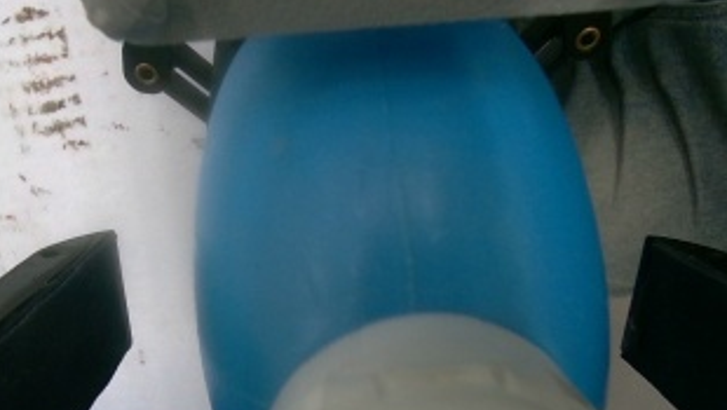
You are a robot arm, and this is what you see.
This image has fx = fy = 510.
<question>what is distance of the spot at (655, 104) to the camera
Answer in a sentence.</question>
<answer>Seen from the camera, the spot at (655, 104) lies at a depth of 38.9 cm.</answer>
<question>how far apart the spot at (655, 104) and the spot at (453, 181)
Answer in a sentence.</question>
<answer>A straight line from the spot at (655, 104) to the spot at (453, 181) would be 37.4 cm long.</answer>
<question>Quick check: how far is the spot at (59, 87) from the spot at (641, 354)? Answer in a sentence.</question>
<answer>Going straight from the spot at (59, 87) to the spot at (641, 354) covers 27.5 cm.</answer>
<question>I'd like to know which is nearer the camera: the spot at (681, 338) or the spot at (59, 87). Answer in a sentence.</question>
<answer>Between the spot at (681, 338) and the spot at (59, 87), the one more in the foreground is the spot at (681, 338).</answer>
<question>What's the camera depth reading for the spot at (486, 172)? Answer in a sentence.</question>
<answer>The camera is separated from the spot at (486, 172) by 8.6 cm.</answer>
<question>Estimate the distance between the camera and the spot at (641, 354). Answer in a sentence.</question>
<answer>Measured from the camera, the spot at (641, 354) is 11.2 cm away.</answer>
